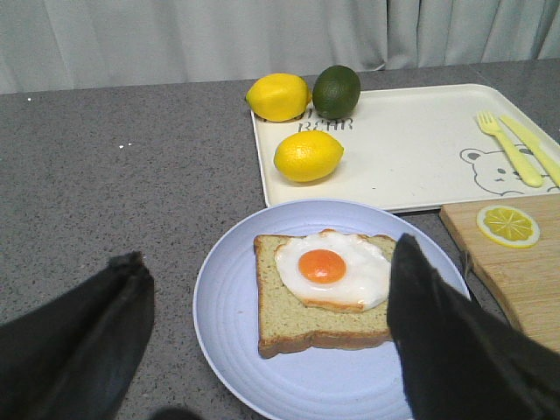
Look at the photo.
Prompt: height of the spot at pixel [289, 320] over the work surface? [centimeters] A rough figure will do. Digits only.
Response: 2

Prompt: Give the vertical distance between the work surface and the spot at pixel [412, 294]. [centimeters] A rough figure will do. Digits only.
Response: 24

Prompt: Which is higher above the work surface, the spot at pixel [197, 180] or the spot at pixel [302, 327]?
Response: spot at pixel [302, 327]

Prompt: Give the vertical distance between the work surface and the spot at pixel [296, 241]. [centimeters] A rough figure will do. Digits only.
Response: 3

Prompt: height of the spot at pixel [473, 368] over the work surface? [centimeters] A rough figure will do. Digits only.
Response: 25

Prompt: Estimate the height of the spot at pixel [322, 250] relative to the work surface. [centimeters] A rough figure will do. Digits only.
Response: 4

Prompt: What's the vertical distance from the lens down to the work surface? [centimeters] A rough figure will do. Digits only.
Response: 32

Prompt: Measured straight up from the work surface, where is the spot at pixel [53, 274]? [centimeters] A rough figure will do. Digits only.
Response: 0

